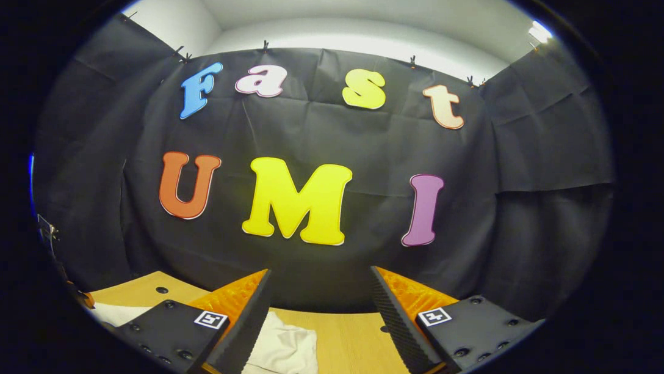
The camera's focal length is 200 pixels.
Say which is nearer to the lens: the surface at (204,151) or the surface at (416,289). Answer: Comparing the surface at (204,151) and the surface at (416,289), the smaller distance from the camera belongs to the surface at (416,289).
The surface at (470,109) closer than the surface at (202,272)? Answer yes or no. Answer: no
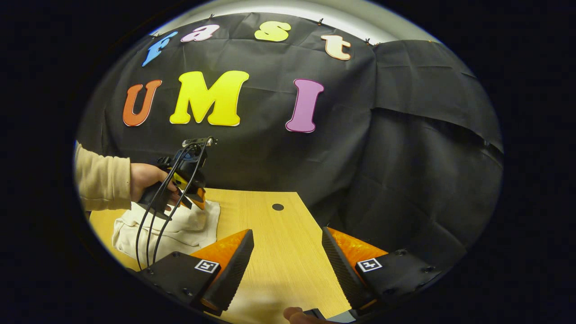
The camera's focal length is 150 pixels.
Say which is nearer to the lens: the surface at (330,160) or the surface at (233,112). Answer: Comparing the surface at (330,160) and the surface at (233,112), the smaller distance from the camera belongs to the surface at (233,112).
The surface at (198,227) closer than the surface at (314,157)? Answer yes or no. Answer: yes
